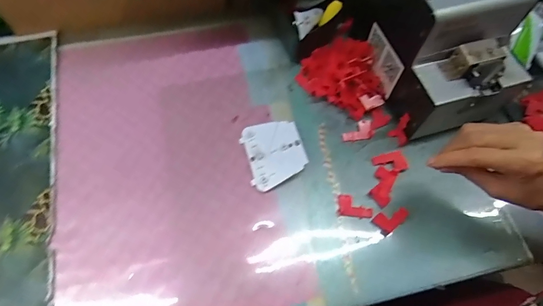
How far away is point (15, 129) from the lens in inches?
16.33

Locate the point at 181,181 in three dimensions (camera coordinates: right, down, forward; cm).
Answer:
(-10.3, 3.2, 39.4)

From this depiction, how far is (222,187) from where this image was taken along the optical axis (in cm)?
39.7

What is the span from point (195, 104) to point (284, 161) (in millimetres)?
145

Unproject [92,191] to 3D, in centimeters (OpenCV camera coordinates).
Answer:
(-19.9, 4.3, 38.3)

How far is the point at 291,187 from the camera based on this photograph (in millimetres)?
395

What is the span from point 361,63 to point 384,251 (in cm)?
22.6

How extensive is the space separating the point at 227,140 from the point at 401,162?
210 mm

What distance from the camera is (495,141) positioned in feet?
0.954

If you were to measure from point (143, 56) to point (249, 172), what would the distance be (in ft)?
0.743

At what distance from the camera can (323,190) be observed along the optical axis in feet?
1.298

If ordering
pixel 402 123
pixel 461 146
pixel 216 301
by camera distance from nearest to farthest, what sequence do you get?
1. pixel 461 146
2. pixel 216 301
3. pixel 402 123

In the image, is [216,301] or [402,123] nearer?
[216,301]

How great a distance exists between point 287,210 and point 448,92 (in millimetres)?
212

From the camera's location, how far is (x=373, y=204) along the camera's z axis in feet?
1.262

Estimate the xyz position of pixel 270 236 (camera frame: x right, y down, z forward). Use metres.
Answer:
(-0.001, 0.090, 0.370)

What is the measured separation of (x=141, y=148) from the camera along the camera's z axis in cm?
41.2

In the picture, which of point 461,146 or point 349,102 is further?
point 349,102

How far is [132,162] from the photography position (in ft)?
1.317

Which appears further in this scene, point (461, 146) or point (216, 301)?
point (216, 301)

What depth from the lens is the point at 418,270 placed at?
35.9cm

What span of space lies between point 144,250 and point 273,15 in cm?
34.0

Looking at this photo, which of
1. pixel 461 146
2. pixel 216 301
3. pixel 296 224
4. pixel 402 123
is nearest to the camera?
pixel 461 146
